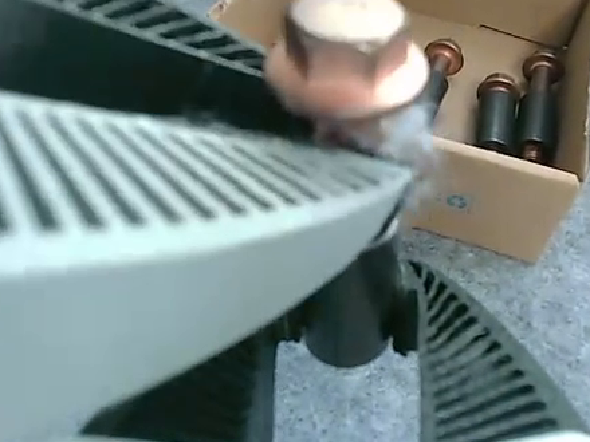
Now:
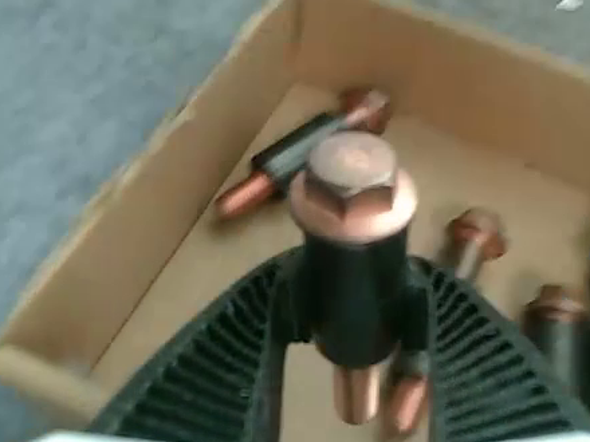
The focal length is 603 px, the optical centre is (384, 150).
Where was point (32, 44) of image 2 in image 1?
out of view
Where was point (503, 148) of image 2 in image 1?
[461, 14]
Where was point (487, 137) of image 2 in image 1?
[449, 7]
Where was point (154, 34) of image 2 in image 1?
out of view
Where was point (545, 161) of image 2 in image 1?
[490, 18]
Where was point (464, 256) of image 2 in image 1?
[436, 65]
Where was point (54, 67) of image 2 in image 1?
out of view
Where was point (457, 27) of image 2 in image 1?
out of view
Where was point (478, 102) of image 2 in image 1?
out of view
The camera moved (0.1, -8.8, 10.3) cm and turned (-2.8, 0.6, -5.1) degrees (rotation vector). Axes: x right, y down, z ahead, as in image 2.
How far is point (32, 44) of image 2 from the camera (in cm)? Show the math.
Match in image 1: out of view, so can't triangulate
Estimated depth ≈ 23.7 cm
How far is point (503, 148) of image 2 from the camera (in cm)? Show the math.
Match in image 1: (461, 14)
Lens distortion: small
Without the rotation = (461, 14) rotated by (2.8, -0.6, 5.1) degrees = (469, -10)
Parallax in y = -10 - 148 = -158 px
Pixels from centre = -10 - 150 = -160 px
Depth = (focal length * move down - pixels from centre * move ahead) / parallax = (603 * (-8.8) - (-160) * 10.3) / (-158) = (-5306.4 - (-1648)) / (-158) = -3658.4 / (-158) = 23.2 cm
